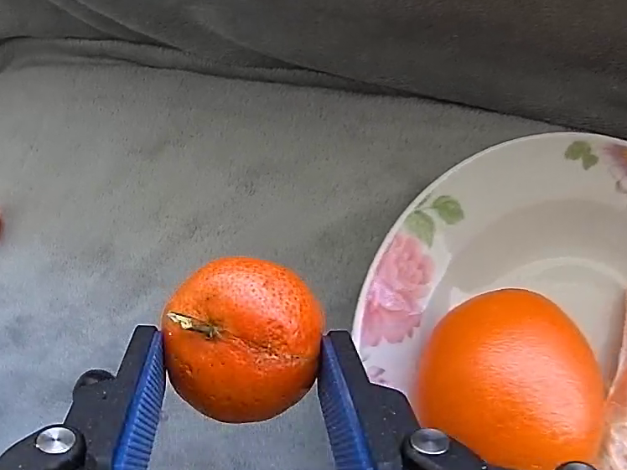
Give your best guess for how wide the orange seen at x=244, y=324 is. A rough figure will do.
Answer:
36 millimetres
